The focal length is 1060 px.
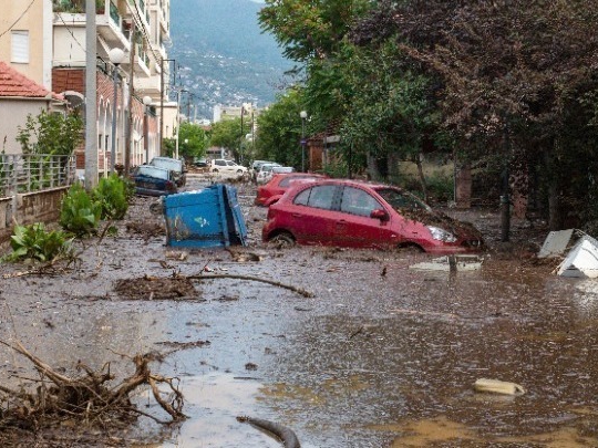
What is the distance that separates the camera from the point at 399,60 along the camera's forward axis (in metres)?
27.0

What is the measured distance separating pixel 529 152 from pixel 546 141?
60.5 inches

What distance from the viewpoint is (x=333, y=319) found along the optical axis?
11299mm

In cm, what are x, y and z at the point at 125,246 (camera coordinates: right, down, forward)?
(-339, 43, 2086)

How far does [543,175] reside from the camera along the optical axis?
2218 centimetres

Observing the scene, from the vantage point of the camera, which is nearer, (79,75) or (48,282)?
(48,282)

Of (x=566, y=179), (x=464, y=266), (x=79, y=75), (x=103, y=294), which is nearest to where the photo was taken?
(x=103, y=294)

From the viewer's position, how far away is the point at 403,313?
1170 cm

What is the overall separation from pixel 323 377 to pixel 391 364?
2.53 feet

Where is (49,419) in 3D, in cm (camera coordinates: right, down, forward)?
(-157, 124, 673)

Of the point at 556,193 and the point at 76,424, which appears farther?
the point at 556,193

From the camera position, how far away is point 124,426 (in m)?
6.72

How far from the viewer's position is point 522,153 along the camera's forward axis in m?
22.6

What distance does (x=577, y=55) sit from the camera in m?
18.2

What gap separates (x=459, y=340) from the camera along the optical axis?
1004cm

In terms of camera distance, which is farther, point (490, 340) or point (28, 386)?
point (490, 340)

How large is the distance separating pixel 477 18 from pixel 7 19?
2920cm

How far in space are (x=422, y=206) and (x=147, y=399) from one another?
12.4m

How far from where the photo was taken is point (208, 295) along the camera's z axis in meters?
13.1

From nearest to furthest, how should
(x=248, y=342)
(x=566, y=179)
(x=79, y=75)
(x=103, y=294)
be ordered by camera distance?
(x=248, y=342)
(x=103, y=294)
(x=566, y=179)
(x=79, y=75)

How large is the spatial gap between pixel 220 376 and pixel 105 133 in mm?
50702

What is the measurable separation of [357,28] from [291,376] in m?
23.9

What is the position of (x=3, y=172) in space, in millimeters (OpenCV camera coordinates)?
(-6528, -1152, 23646)
